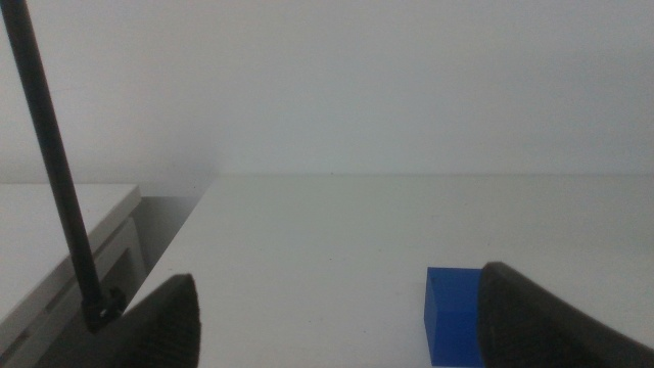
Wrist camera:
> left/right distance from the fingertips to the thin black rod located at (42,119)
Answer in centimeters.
25.4 centimeters left
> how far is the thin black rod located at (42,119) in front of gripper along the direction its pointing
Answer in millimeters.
307 millimeters
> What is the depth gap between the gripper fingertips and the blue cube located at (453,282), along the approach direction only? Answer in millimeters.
183 millimeters
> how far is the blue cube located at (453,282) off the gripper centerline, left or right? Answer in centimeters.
8.7 centimeters right
